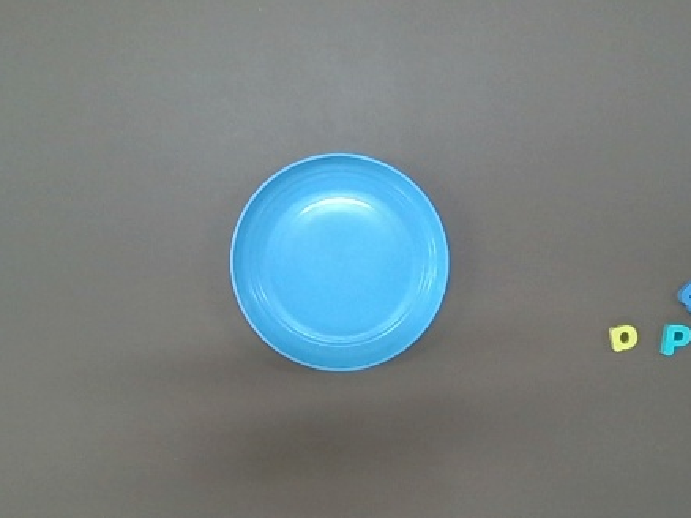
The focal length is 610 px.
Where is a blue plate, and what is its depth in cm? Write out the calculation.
Pixel: (338, 247)
Opposite edges: (231, 262), (448, 262)
Apparent span = 448 − 231 = 217 px
Actual span ≈ 19.6 cm
Depth = focal length × actual span / apparent span = 610 × 19.6 / 217 = 55.1 cm
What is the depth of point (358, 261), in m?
0.569
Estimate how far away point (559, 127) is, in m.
0.562
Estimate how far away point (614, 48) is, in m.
0.551
